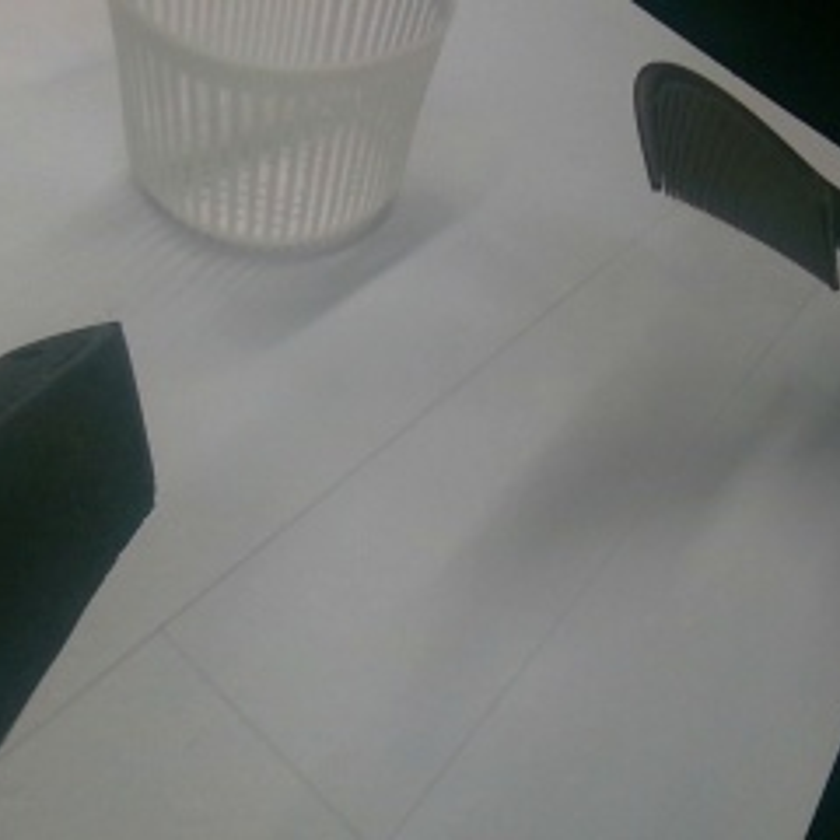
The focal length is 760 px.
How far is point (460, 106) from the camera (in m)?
0.435
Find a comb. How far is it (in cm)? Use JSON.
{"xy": [740, 166], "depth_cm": 23.3}
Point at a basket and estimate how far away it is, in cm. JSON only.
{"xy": [274, 106], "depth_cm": 26.4}
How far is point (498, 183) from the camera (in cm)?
40.7
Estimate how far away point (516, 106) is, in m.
0.453
